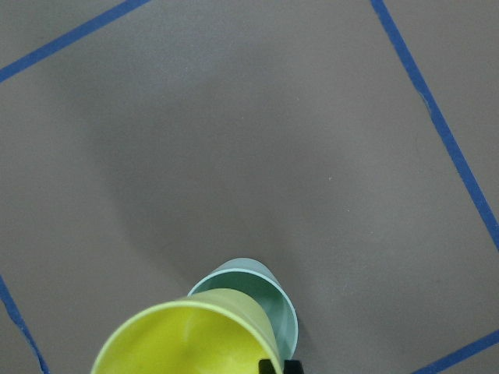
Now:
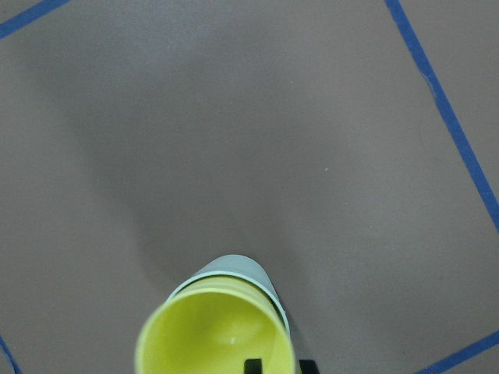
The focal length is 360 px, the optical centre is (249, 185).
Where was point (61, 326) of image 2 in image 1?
[85, 322]
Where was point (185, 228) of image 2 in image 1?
[199, 232]
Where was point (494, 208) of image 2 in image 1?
[488, 215]
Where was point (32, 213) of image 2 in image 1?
[61, 217]
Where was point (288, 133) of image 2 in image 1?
[294, 145]
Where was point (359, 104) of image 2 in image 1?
[360, 119]
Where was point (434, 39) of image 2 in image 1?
[429, 60]
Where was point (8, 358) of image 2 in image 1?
[35, 350]
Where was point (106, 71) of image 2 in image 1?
[131, 89]
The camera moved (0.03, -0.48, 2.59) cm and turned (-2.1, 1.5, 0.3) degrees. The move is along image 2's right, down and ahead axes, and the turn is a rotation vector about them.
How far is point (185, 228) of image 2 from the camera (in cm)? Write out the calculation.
In image 1: (199, 232)
Lens distortion: small
Corrected for the turn = (199, 232) rotated by (2.1, -1.5, -0.3) degrees = (190, 219)
Shift in y = 219 - 228 = -9 px, too small to triangulate
Estimated depth ≈ 28.7 cm
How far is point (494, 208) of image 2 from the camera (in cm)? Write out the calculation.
In image 1: (488, 215)
Lens distortion: small
Corrected for the turn = (488, 215) rotated by (2.1, -1.5, -0.3) degrees = (474, 200)
Shift in x = 474 - 494 = -20 px
Pixels from centre = 474 - 249 = 225 px
Depth = (focal length · move right - pixels from centre · move ahead) / shift = (360 · 0.03 - 225 · 2.59) / (-20) = (10.8 - 582.75) / (-20) = -571.95 / (-20) = 28.6 cm
